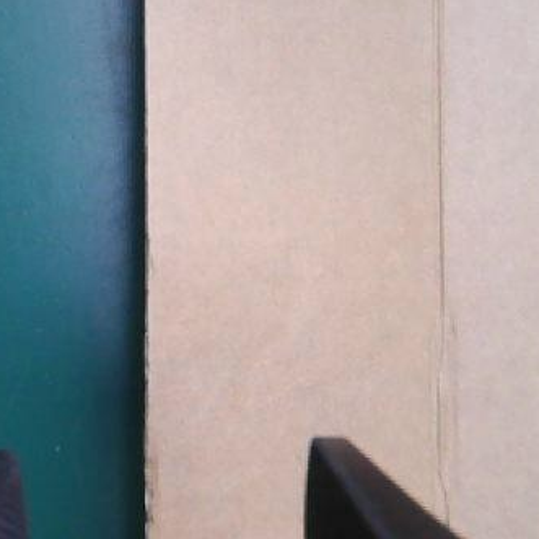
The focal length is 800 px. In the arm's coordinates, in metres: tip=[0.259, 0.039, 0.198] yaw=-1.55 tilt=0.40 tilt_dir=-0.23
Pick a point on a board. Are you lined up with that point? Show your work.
Board: at (324, 267)
Going straight down, the gripper lands at: (118, 406)
Error right in the image ≈ 0.066 m
Error up in the image ≈ 0.042 m
Image right, in the arm's axes = (cos(yaw), sin(yaw)) = (cos(-1.55), sin(-1.55)) = (0.021, -1.000)
Image up, in the arm's axes = (-sin(yaw), cos(yaw)) = (1.000, 0.021)
Move = error right × image right + error up × image up = 0.066 × (0.021, -1.000) + 0.042 × (1.000, 0.021) = (0.043, -0.065) m
Goal = tip + move = (0.259, 0.039) + (0.043, -0.065) = (0.302, -0.026) m
Distance to move = √(0.043² + (-0.065)²) = 0.078 m
Lined up (within 0.02 m)? 0.078 ≥ 0.02, so no
